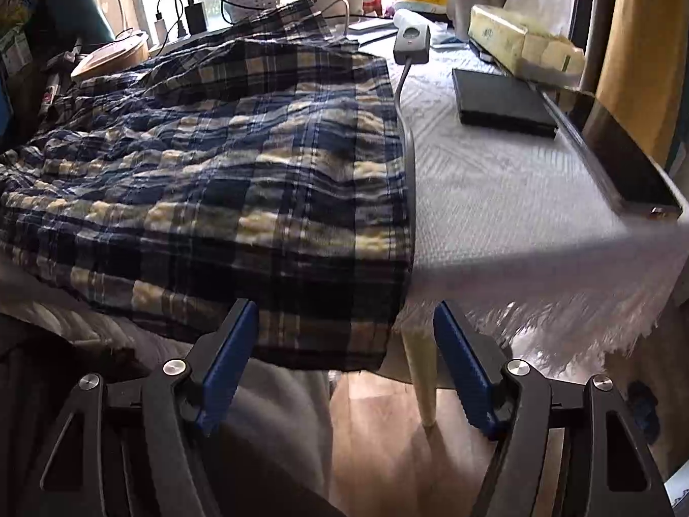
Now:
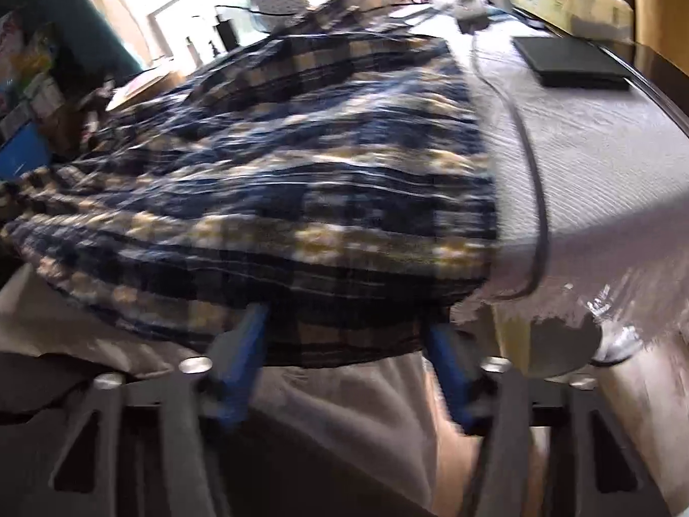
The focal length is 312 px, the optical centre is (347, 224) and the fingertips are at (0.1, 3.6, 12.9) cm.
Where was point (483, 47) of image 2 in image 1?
[423, 75]
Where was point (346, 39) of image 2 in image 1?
[295, 49]
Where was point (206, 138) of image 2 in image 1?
[155, 128]
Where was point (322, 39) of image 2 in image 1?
[273, 47]
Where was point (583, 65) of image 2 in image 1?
[508, 110]
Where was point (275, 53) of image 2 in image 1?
[228, 54]
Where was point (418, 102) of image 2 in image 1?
[350, 118]
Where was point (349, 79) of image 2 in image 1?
[292, 87]
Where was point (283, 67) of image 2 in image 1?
[234, 68]
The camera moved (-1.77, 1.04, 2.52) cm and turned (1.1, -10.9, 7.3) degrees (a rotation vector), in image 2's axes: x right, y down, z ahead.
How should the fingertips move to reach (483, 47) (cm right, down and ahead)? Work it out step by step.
Match in image 1: (423, 75)
Lens distortion: too large to triangulate
Depth ~ 22.2 cm
Right of the camera ~ 11.9 cm
Down from the camera ~ -15.4 cm
Offset = (right, down, depth) - fingertips = (11.9, -15.4, 22.2) - (0.1, 3.6, 12.9) = (11.8, -19.0, 9.3) cm
Between the fingers? no
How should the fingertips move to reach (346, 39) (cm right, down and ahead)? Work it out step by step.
Match in image 1: (295, 49)
Lens distortion: too large to triangulate
Depth ~ 23.2 cm
Right of the camera ~ -0.1 cm
Down from the camera ~ -15.7 cm
Offset = (right, down, depth) - fingertips = (-0.1, -15.7, 23.2) - (0.1, 3.6, 12.9) = (-0.2, -19.3, 10.3) cm
Between the fingers? no
